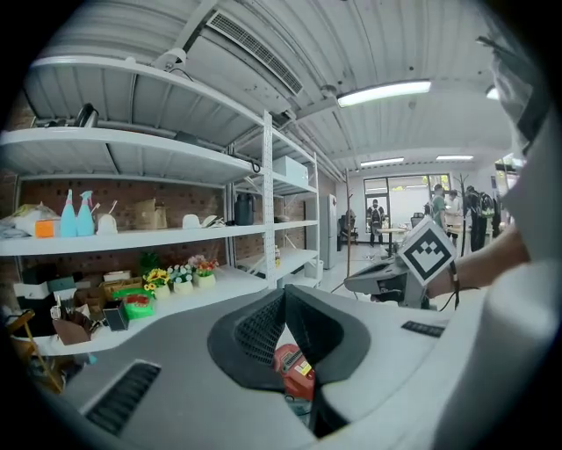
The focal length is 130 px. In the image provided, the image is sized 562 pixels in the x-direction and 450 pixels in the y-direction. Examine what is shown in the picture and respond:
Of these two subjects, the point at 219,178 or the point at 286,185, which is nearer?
the point at 219,178

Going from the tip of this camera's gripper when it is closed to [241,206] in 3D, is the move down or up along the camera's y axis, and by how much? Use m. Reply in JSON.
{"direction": "up", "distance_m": 0.170}

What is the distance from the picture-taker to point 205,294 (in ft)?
2.345

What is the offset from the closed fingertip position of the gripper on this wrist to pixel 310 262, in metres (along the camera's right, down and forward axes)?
(0.396, 0.497, 1.760)

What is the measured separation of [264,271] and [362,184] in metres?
5.002

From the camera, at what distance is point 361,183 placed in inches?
177.00

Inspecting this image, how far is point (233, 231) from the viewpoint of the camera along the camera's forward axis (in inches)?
28.78

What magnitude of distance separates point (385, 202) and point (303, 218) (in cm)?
378.5

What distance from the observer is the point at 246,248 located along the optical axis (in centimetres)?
160.4

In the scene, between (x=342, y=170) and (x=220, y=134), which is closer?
(x=220, y=134)

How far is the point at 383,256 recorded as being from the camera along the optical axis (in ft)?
9.505

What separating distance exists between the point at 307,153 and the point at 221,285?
2741 mm

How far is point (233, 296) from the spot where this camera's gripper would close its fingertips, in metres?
0.801

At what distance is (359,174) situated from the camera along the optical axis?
4.521m

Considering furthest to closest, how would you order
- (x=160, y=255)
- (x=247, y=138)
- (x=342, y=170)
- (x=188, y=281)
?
(x=342, y=170), (x=247, y=138), (x=160, y=255), (x=188, y=281)

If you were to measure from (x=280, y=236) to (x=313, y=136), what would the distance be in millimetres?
2280

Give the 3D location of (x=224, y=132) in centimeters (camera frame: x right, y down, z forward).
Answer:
(-51.8, -82.1, 98.5)

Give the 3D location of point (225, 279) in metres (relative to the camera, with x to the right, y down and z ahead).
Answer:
(-0.450, 0.435, 0.951)

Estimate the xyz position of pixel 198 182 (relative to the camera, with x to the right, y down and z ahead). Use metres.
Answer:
(-0.751, -0.380, 1.048)

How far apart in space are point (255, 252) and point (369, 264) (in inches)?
95.04

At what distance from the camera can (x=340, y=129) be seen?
2251 millimetres

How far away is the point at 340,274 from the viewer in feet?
7.411

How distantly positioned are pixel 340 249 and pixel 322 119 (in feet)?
11.579

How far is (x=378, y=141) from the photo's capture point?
2.469 meters

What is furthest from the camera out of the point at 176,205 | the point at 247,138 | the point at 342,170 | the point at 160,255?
the point at 342,170

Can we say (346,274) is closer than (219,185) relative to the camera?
No

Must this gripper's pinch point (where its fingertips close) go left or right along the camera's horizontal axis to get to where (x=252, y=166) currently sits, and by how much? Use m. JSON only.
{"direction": "left", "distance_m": 0.208}
